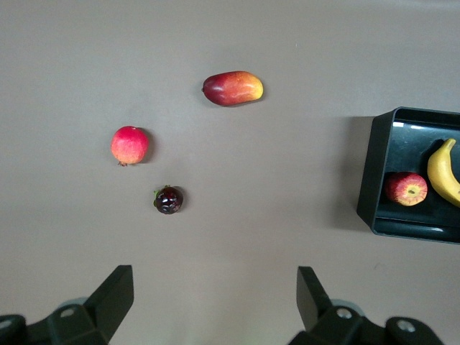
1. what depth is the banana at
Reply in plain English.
Approximately 56.6 cm.
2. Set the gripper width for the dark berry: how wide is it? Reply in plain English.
My estimate is 5.7 cm.
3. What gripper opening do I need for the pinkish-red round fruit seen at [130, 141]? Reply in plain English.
The pinkish-red round fruit seen at [130, 141]: about 7.7 cm.
